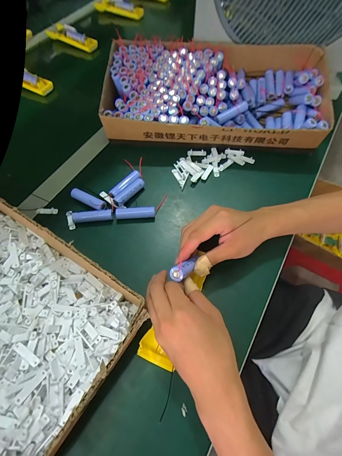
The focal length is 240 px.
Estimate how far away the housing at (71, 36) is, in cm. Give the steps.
Opposite edges: (47, 29), (97, 48)
Actual span ≈ 15.5 cm
Span in the image = √((97 − 47)² + (48 − 29)²) = 53 px
Distance = focal length × actual span ÷ span in the image = 240 × 15.5 ÷ 53 = 70.2 cm
